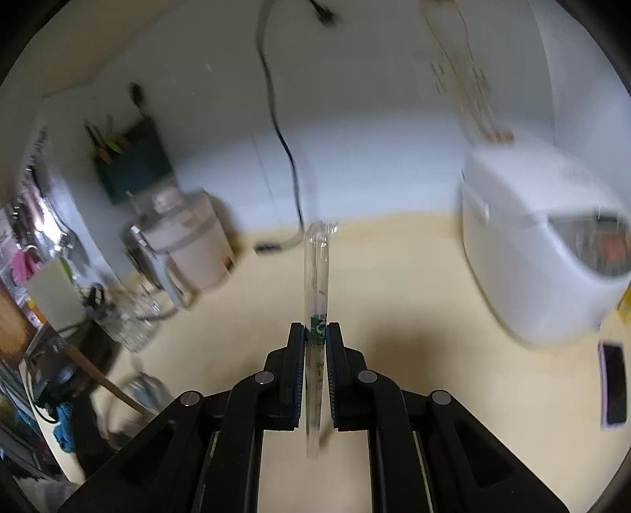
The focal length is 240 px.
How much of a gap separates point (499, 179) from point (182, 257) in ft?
1.758

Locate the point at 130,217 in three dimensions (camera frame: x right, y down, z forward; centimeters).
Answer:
(-55.0, -15.7, 57.5)

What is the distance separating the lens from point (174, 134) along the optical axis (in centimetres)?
42.8

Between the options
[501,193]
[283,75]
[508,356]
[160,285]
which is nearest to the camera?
[501,193]

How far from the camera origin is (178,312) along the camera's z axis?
470 millimetres

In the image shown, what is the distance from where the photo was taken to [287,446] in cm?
23.1

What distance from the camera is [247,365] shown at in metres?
0.338

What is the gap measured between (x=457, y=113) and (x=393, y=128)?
0.136 m

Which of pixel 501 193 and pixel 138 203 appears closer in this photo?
pixel 501 193

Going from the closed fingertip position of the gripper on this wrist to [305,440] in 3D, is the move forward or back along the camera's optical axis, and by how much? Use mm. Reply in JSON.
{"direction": "forward", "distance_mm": 105}

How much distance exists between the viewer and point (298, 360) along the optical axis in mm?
93

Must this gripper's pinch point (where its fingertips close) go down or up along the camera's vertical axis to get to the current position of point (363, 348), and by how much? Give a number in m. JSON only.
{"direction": "down", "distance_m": 0.073}

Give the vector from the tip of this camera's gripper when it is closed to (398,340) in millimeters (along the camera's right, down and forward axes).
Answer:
(121, 63, 188)

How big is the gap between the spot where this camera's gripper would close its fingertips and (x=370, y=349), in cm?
21.8

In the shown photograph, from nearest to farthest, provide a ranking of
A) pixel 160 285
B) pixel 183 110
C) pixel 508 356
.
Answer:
pixel 508 356 < pixel 183 110 < pixel 160 285

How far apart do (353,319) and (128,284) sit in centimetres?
62.9

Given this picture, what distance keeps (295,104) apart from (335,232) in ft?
0.937

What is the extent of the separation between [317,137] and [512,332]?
1.507 ft

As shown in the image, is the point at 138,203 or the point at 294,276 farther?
the point at 138,203

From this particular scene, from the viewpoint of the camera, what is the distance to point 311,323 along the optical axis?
0.114 meters

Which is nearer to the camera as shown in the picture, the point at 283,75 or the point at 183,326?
the point at 283,75

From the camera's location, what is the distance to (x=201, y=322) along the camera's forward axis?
0.434 meters

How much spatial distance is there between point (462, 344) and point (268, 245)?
457 mm

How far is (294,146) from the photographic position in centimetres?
43.4

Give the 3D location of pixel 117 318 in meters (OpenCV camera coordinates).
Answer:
(-0.416, 0.104, 0.391)

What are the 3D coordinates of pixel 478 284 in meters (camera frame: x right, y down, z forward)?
(0.284, 0.025, 0.347)

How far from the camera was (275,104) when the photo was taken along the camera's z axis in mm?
381
